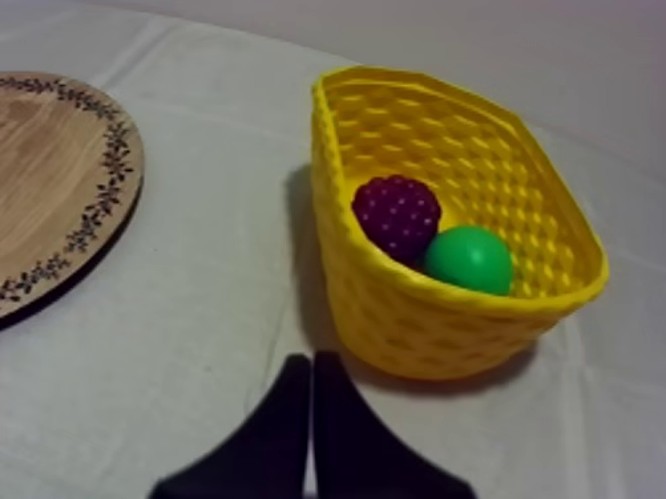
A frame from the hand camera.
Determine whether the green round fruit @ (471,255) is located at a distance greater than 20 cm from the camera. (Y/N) Y.
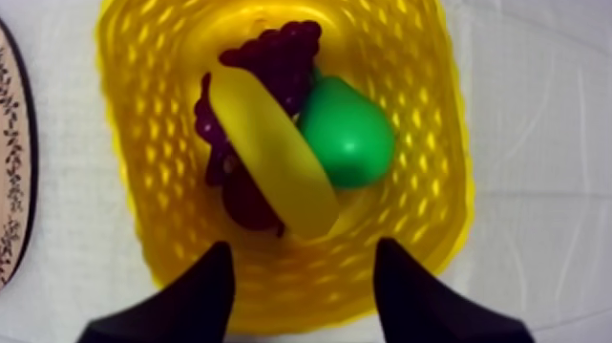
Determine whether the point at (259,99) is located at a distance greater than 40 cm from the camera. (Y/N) N.
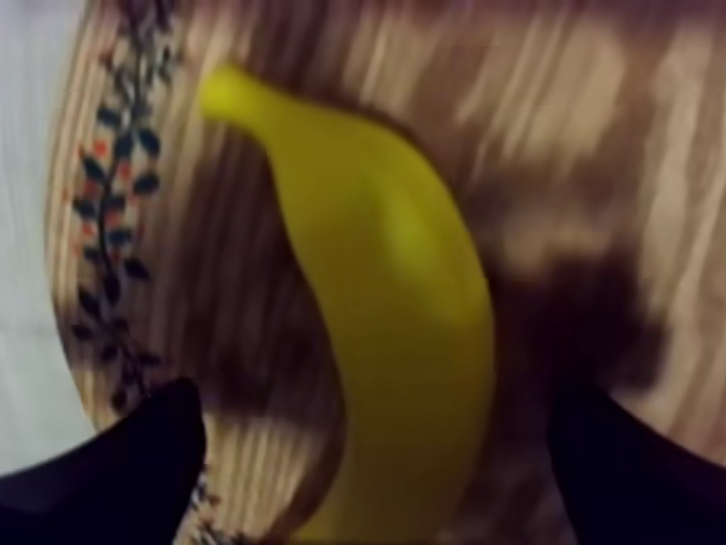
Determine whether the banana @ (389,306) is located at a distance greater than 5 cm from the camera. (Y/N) Y.
